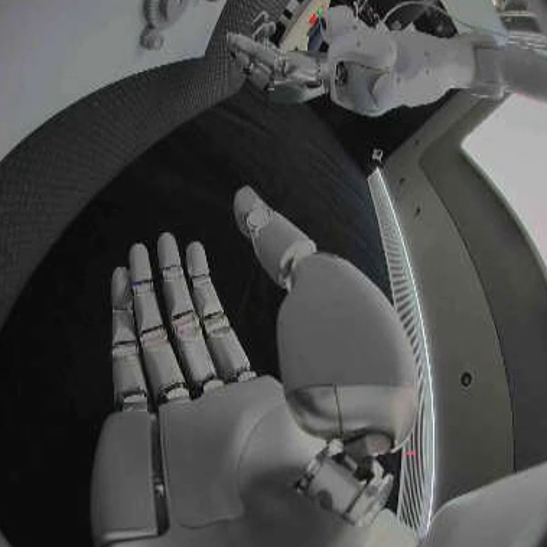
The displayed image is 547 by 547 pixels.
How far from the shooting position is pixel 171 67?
190mm

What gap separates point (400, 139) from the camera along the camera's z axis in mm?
2336

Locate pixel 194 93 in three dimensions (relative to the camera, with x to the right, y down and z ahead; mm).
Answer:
(-159, -300, 311)

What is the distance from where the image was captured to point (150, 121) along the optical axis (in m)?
0.234

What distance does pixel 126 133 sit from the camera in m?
0.191

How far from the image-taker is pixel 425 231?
1.908 m

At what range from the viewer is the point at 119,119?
161mm

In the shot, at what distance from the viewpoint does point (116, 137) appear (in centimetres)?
17.6

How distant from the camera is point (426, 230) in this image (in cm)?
189.0

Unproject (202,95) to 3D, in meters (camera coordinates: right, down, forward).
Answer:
(-0.159, -0.332, 0.358)

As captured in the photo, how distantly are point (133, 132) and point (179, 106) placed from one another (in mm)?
130

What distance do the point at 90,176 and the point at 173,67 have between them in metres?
0.173

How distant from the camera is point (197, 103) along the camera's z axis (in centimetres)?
35.5

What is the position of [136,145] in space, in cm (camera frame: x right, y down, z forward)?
(-21.6, -16.4, 23.2)

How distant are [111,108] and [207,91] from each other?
0.985 ft
